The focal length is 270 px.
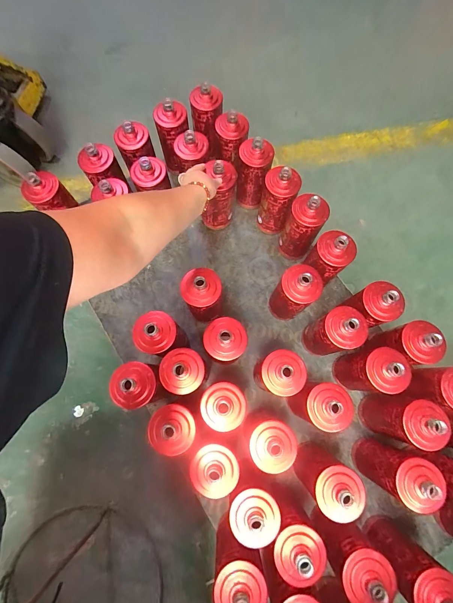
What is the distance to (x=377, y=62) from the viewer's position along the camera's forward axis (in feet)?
3.737

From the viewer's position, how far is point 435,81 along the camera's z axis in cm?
117.7

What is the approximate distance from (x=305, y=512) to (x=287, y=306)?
0.439 m

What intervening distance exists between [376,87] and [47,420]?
5.837 feet

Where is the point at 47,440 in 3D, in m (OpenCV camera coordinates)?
(-0.496, 0.384, 0.758)

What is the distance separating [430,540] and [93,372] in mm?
902

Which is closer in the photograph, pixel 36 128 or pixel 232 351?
pixel 232 351

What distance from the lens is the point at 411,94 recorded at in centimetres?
121.9

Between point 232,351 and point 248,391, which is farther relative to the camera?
point 248,391

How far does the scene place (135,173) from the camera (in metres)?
0.640

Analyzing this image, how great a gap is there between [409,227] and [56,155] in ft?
4.188

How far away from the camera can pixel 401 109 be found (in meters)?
1.259

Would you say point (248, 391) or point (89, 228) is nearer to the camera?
point (89, 228)

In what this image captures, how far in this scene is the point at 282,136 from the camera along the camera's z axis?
1330 mm

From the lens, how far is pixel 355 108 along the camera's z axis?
1.267m

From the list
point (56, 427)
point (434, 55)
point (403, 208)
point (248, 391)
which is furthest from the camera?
point (434, 55)

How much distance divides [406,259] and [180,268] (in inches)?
29.60

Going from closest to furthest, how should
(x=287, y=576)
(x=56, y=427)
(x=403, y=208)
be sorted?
(x=287, y=576) → (x=56, y=427) → (x=403, y=208)

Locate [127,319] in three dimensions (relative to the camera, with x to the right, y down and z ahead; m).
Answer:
(-0.260, 0.048, 0.720)

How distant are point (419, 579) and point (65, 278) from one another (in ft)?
2.209

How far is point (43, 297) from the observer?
0.642 feet

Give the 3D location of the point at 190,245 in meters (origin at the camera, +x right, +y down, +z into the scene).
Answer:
(-0.107, -0.166, 0.807)

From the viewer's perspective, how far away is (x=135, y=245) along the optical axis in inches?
12.54
